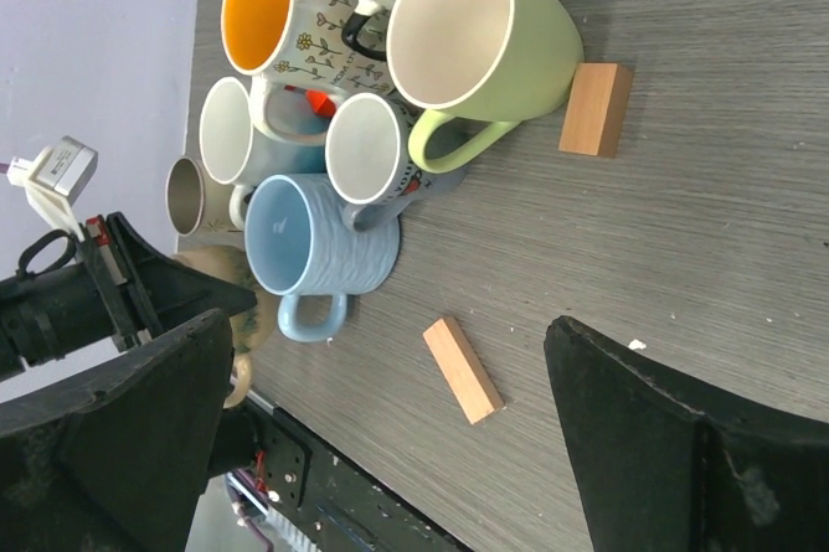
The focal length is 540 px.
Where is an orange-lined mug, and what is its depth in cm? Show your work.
Pixel: (259, 13)
Edges: (236, 68), (343, 25)
Size in pixels = √((343 - 236)² + (68 - 25)²) = 115 px
Real size ≈ 8.0 cm
Distance from the camera = focal length × real size / size in pixels = 540 × 8.0 / 115 = 37.6 cm
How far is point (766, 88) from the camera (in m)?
0.262
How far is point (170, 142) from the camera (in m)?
0.715
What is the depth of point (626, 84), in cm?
30.1
